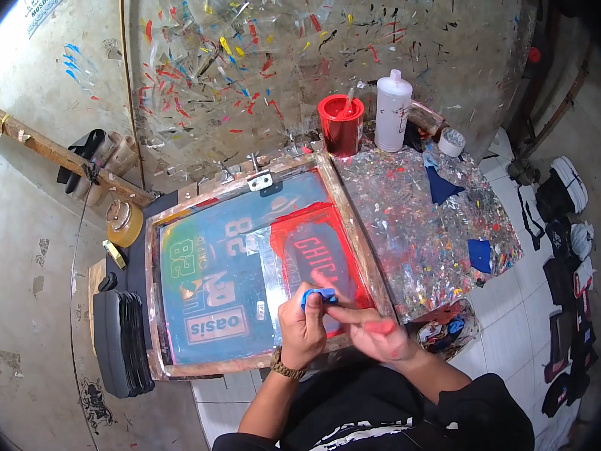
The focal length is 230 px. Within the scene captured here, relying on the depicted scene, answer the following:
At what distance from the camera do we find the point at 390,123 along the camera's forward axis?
19.75 inches

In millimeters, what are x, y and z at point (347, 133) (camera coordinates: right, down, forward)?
(118, -229, 540)

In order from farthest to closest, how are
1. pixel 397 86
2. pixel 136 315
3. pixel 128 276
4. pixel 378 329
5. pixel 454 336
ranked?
pixel 454 336 > pixel 128 276 > pixel 136 315 > pixel 397 86 > pixel 378 329

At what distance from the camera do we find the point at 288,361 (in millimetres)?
278

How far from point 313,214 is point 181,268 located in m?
0.368

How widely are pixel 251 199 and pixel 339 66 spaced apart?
0.419 metres

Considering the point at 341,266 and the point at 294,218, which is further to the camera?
the point at 294,218

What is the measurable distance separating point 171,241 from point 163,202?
169 millimetres

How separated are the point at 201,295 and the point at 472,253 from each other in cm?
66.6

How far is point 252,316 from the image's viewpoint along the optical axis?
1.533 ft

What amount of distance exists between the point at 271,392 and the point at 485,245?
569 mm

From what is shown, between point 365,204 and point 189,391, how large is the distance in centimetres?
131.4

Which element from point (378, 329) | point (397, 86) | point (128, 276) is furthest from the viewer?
point (128, 276)

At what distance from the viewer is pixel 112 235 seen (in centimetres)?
57.7

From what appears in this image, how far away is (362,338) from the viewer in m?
0.294

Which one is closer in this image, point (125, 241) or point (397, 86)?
point (397, 86)

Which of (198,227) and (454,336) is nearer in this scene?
(198,227)

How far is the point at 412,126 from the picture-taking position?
1.887 feet

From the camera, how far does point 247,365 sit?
0.388 metres

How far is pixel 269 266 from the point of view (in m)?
0.508

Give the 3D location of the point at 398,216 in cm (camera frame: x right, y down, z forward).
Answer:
(23.2, -2.1, 51.3)

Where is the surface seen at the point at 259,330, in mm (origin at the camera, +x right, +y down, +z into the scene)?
(-86, 222, 451)

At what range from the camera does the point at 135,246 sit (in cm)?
61.6
